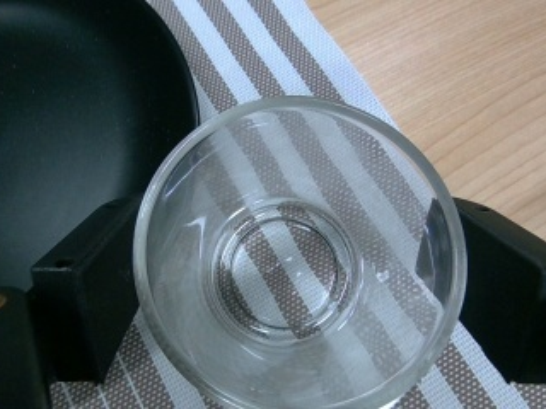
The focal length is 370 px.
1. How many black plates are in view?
Just one.
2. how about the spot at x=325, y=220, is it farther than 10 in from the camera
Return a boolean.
False
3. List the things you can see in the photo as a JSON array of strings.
["clear glass vessel", "black plate", "striped placemat", "wooden surface", "black gripper fingers"]
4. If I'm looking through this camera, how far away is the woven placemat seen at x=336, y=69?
Approx. 7.4 in.
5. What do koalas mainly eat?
Koalas mainly eat eucalyptus leaves.
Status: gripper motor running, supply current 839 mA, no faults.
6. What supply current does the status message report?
The reported supply current is 839 mA.
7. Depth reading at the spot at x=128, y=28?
Approx. 6.6 in.
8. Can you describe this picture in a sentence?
A clear glass vessel seen from above sits between two black gripper fingers, over a striped placemat on a wooden surface, with a black plate to the left.
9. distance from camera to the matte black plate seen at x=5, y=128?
Approx. 6.7 in.
